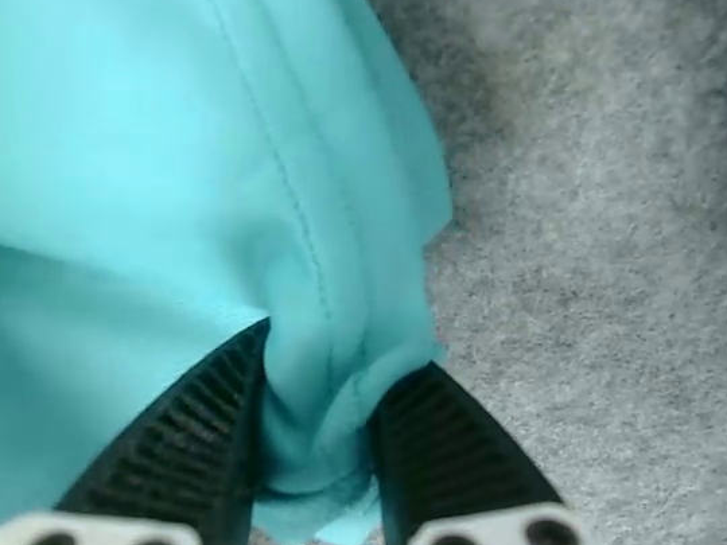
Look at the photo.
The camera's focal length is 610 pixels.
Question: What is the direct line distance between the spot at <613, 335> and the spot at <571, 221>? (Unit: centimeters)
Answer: ~4.0 centimeters

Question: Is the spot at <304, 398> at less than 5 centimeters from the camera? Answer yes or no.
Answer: No.

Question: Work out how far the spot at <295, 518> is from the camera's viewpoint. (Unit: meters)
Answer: Roughly 0.123 meters.

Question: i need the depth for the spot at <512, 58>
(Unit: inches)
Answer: Approximately 5.1 inches.

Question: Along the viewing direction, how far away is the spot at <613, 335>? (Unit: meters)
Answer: It's 0.171 meters away.

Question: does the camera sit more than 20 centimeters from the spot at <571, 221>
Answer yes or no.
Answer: No.

